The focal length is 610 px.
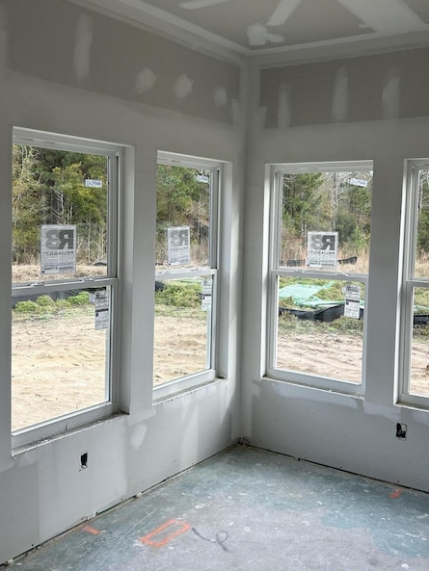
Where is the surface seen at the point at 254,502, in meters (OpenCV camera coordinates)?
(0.25, 1.35, 3.87)

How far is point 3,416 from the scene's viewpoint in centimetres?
315

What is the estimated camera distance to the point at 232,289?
15.2 feet

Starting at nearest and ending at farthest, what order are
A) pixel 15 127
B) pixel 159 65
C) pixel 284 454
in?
pixel 15 127 < pixel 159 65 < pixel 284 454

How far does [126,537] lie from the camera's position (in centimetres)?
345

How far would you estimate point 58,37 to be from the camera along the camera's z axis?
3181 millimetres

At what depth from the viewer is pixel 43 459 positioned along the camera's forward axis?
335cm

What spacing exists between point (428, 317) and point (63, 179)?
2480 millimetres

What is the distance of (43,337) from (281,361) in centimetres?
197

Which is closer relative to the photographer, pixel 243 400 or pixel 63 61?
pixel 63 61

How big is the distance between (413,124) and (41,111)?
2.30 metres

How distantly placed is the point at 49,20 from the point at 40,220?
1.05 metres

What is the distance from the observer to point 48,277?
3391 millimetres

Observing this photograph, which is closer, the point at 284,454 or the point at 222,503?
the point at 222,503

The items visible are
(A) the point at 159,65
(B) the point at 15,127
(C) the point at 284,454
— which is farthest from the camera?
(C) the point at 284,454

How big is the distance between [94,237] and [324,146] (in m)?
1.73

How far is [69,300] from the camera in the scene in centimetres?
352

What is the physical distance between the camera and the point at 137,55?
3624 mm

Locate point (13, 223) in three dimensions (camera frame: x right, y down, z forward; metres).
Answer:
(-1.04, -0.32, 3.18)

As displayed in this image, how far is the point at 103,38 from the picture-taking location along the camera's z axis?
3.41 m

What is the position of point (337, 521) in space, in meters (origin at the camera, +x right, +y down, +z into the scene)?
(0.73, 1.39, 3.63)

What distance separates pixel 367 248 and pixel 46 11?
250 centimetres
